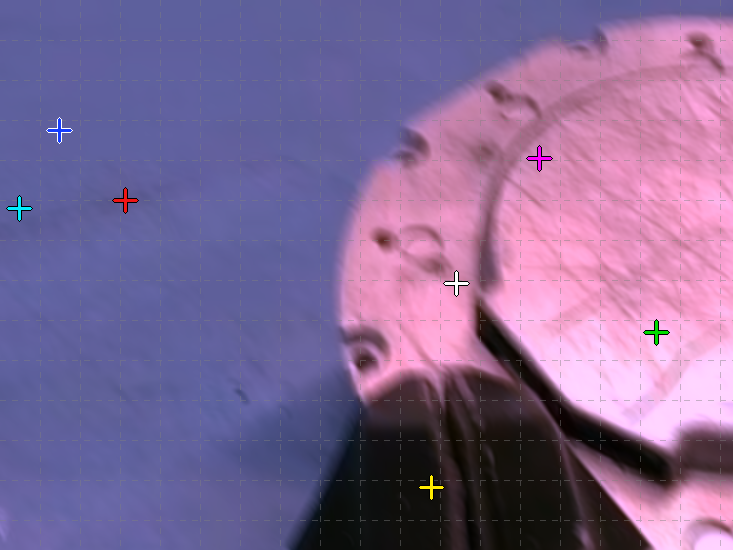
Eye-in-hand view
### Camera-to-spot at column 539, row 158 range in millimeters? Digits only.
124

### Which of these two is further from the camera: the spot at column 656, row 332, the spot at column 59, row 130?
spot at column 59, row 130

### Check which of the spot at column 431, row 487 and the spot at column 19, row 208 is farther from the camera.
spot at column 19, row 208

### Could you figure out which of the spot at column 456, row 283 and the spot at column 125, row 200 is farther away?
spot at column 125, row 200

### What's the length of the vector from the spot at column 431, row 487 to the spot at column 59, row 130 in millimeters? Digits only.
160

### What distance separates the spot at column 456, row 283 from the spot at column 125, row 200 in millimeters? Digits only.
94

